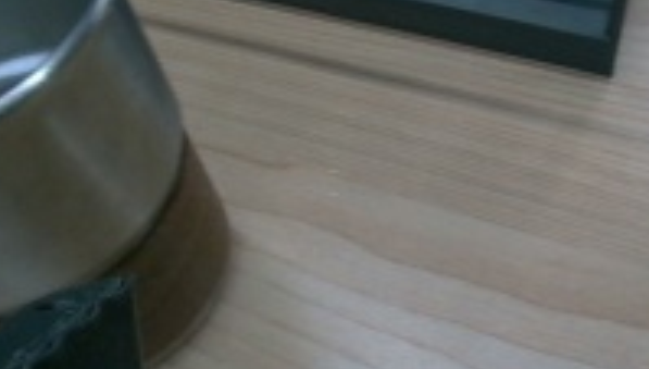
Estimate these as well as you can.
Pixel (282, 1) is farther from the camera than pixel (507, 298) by 8.5 centimeters.
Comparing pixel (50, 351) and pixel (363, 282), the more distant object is pixel (363, 282).
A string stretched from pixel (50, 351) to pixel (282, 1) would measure 19.5 centimeters.
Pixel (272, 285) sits 18.2 centimeters from the camera.
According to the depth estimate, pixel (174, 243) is 15.5 centimeters from the camera.
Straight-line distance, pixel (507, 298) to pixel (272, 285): 5.9 centimeters.
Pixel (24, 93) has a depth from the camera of 10.9 centimeters.
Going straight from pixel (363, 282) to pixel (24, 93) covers 9.3 centimeters.
